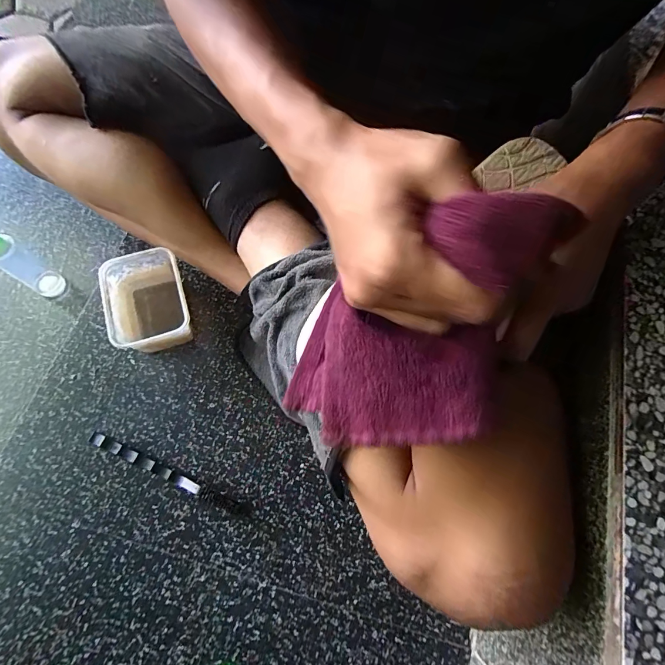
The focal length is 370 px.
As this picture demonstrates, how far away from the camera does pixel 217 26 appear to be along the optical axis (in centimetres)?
25.3

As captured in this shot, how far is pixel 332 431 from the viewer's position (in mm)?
208

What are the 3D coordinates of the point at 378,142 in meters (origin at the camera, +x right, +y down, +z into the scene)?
(0.022, -0.093, 0.182)

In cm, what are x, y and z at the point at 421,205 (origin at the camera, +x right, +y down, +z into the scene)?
(4.1, -5.8, 17.1)

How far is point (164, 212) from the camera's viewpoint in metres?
0.375

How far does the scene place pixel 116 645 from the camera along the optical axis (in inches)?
13.12

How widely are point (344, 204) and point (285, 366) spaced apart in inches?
7.60

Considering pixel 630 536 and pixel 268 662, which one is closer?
pixel 630 536

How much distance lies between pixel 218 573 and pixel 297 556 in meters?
0.077

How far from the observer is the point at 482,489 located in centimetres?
22.1

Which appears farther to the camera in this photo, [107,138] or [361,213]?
[107,138]

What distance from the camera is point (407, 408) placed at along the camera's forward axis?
19.9cm

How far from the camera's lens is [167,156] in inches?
15.13

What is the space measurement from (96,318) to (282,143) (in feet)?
1.129

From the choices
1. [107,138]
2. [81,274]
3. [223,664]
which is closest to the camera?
[223,664]

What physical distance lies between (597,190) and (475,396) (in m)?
0.154

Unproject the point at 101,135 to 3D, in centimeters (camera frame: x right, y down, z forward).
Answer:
(-22.9, -19.5, 37.0)

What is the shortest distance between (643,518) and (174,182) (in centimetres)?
46.8

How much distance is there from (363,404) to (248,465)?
0.774 ft

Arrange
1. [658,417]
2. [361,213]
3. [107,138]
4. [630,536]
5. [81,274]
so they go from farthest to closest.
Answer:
[81,274] > [107,138] > [658,417] > [630,536] > [361,213]

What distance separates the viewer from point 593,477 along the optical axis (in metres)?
0.253

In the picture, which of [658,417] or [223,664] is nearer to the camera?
[658,417]

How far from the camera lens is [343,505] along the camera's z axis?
0.379 metres
